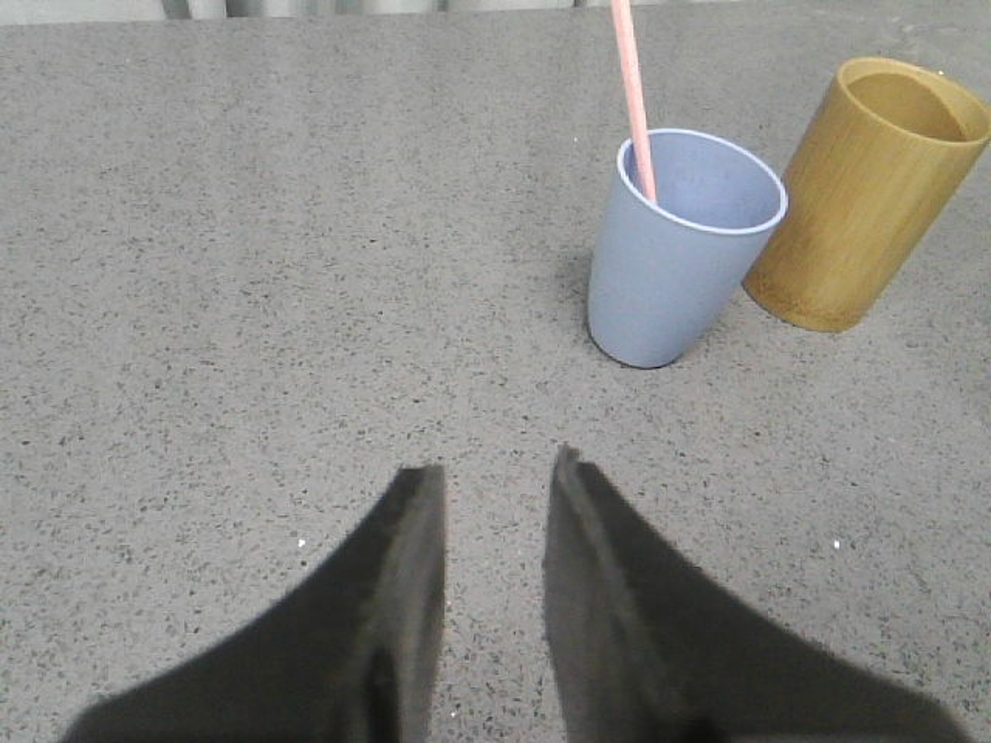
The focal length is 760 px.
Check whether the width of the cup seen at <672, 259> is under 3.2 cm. No.
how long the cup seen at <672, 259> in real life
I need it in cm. 11.9 cm.
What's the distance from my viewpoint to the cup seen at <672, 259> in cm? 33.2 cm.
